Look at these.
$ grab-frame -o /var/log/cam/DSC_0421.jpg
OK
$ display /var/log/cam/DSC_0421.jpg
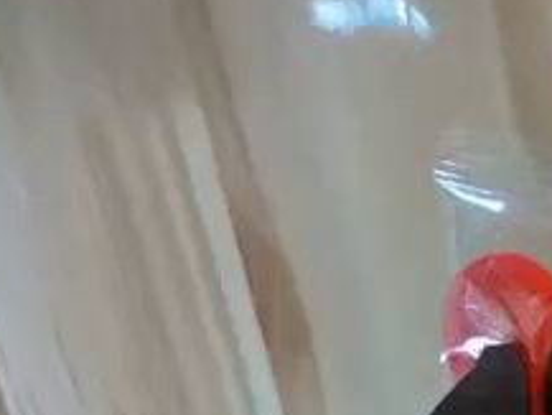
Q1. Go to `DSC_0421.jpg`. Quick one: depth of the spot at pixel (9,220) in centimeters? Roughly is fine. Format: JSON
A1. {"answer_cm": 28}

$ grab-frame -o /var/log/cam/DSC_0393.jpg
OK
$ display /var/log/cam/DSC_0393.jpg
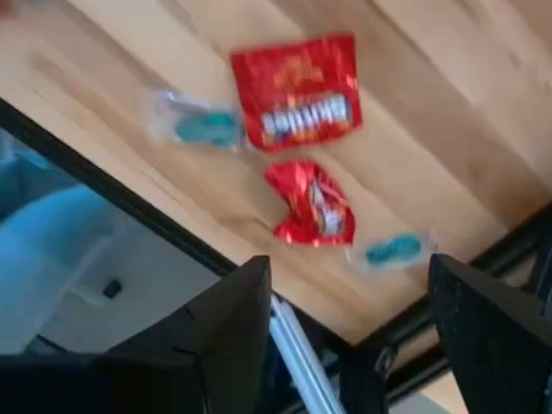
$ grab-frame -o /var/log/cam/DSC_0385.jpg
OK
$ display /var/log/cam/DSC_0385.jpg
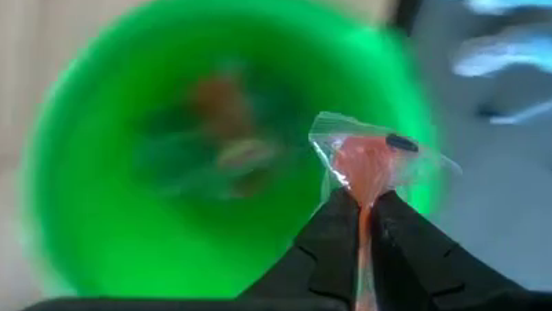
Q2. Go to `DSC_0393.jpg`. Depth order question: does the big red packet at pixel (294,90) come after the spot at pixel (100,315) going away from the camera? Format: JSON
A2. {"answer": false}

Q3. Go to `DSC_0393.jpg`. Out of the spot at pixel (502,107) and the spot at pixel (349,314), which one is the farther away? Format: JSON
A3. {"answer": "spot at pixel (349,314)"}

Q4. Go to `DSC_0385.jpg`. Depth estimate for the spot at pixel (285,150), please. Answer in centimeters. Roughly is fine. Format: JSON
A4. {"answer_cm": 26}

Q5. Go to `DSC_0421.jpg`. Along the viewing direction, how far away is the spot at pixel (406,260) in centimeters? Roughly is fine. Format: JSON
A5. {"answer_cm": 26}

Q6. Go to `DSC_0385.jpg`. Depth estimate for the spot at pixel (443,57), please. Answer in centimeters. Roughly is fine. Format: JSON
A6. {"answer_cm": 123}

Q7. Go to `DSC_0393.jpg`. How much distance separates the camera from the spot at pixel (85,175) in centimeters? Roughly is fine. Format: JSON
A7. {"answer_cm": 34}

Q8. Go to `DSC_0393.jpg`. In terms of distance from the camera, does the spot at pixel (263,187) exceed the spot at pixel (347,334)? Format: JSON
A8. {"answer": false}

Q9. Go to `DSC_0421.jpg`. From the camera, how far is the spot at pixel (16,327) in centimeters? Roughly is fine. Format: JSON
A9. {"answer_cm": 29}

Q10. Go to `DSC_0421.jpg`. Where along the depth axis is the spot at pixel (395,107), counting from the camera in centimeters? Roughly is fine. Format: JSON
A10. {"answer_cm": 25}

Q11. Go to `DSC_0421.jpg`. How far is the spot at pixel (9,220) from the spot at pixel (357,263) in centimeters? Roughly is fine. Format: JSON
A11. {"answer_cm": 11}

